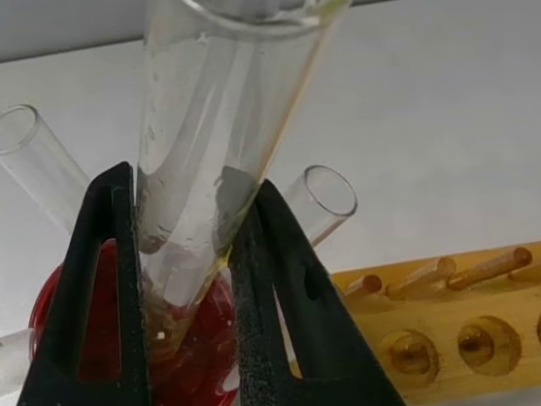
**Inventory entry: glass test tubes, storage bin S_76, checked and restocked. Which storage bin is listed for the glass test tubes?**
The glass test tubes are listed in storage bin S_76.

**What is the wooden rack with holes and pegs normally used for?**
Holding test tubes

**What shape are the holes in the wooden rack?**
Round

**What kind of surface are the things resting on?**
A plain, light-coloured surface

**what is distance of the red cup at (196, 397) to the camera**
22.9 centimetres.

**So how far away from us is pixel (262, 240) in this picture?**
11.4 centimetres.

